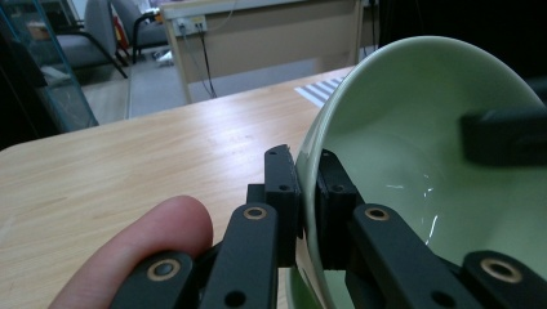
The camera sees the top bowl located at (427,169) at a depth of 15.4 cm.
Point (312,59) lies at roughly 236.3 cm from the camera.
Seen from the camera, point (231,101) lies at a depth of 51.8 cm.
Point (62,149) sits 41.9 cm from the camera.
From the top bowl located at (427,169) to point (407,269) it is 11.9 cm.
